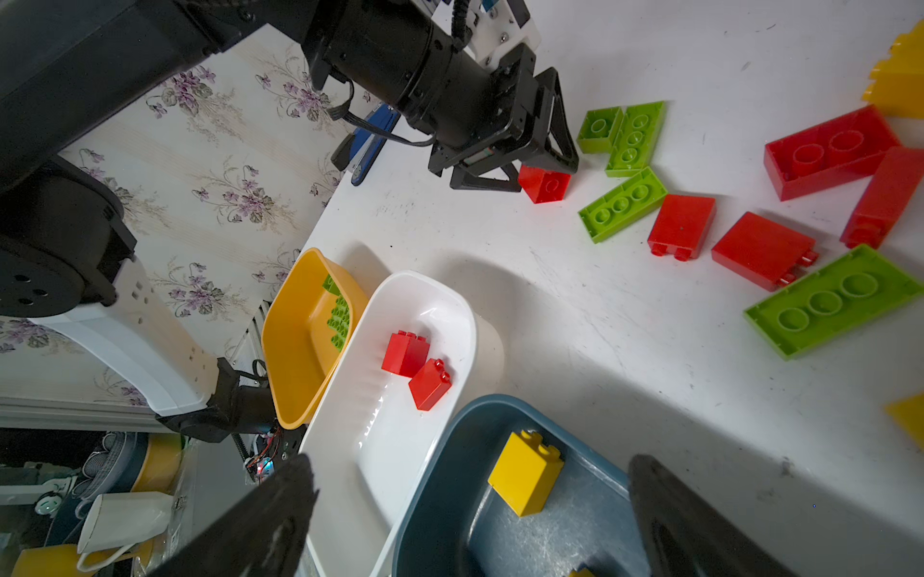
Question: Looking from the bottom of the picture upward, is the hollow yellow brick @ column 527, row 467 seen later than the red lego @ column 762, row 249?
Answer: No

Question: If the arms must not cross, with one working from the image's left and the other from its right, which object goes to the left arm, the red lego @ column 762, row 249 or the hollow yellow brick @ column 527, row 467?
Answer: The hollow yellow brick

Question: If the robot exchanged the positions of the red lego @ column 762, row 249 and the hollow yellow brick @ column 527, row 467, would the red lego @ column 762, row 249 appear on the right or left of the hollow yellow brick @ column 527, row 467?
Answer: Left

